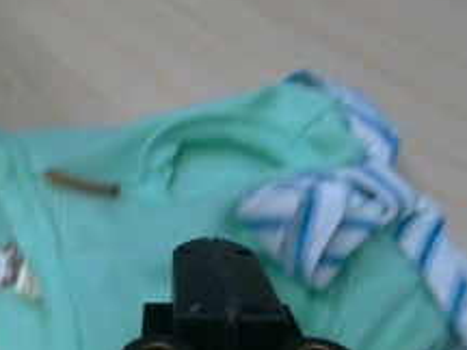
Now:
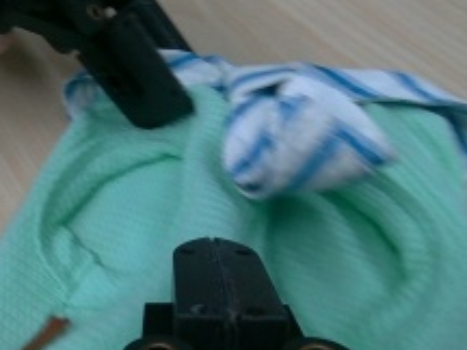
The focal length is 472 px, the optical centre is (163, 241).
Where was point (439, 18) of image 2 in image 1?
[211, 80]
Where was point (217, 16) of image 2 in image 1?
[26, 90]
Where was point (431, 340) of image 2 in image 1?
out of view
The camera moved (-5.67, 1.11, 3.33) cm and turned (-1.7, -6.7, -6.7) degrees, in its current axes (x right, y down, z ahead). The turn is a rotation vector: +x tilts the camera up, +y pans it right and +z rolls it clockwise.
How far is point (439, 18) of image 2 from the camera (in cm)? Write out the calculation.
Match in image 1: (211, 80)
Lens distortion: small
Corrected for the turn = (211, 80) rotated by (1.7, 6.7, 6.7) degrees = (288, 71)
Shift in x = 288 - 439 = -151 px
Pixels from centre = 288 - 163 = 125 px
Depth = (focal length * move right - pixels from centre * move ahead) / shift = (472 * (-5.67) - 125 * 3.33) / (-151) = (-2676.24 - 416.25) / (-151) = -3092.49 / (-151) = 20.5 cm
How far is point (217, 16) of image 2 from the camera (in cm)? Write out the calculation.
Match in image 1: (26, 90)
Lens distortion: small
Corrected for the turn = (26, 90) rotated by (1.7, 6.7, 6.7) degrees = (102, 67)
Shift in x = 102 - 217 = -115 px
Pixels from centre = 102 - 163 = -61 px
Depth = (focal length * move right - pixels from centre * move ahead) / shift = (472 * (-5.67) - (-61) * 3.33) / (-115) = (-2676.24 - (-203.13)) / (-115) = -2473.11 / (-115) = 21.5 cm
